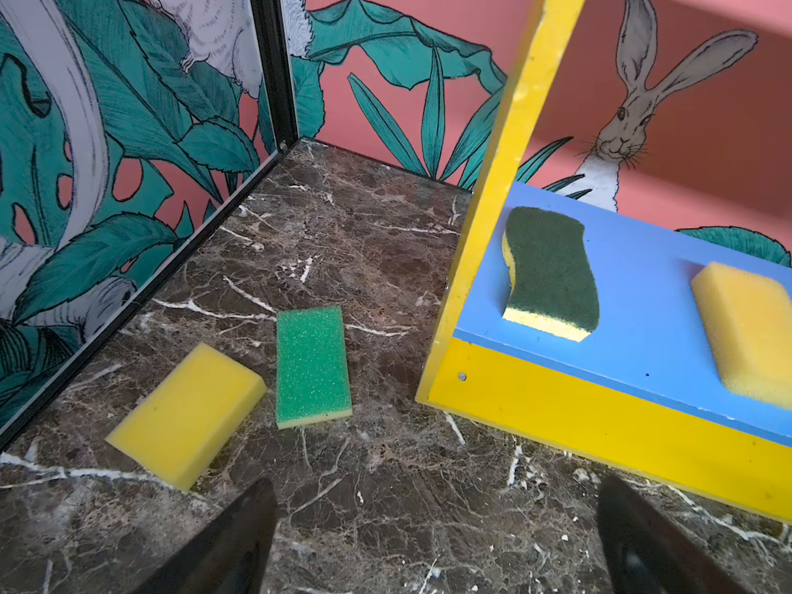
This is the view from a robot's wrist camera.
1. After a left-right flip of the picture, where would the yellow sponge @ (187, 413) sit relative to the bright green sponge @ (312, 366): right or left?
Right.
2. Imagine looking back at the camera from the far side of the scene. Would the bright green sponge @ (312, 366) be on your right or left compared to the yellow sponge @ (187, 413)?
Left.
